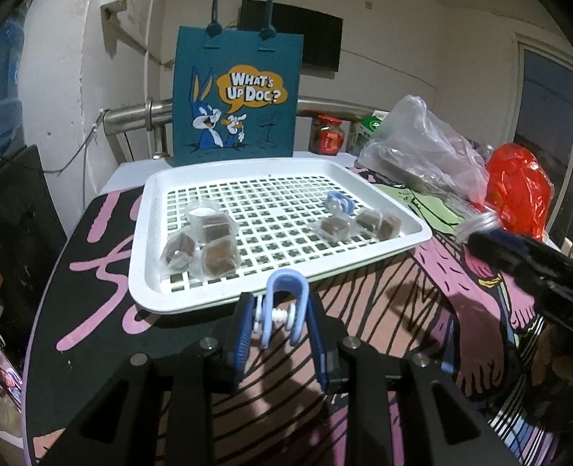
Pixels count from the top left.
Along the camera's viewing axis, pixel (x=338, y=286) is 211 millimetres out.
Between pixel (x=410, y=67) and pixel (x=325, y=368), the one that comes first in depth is pixel (x=325, y=368).
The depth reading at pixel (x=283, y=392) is 126 millimetres.
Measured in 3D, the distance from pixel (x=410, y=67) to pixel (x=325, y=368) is 2602 millimetres.
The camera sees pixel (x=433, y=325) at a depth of 175 millimetres.
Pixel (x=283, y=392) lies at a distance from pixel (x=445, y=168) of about 526 millimetres.
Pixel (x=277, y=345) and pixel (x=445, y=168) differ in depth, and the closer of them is pixel (x=277, y=345).
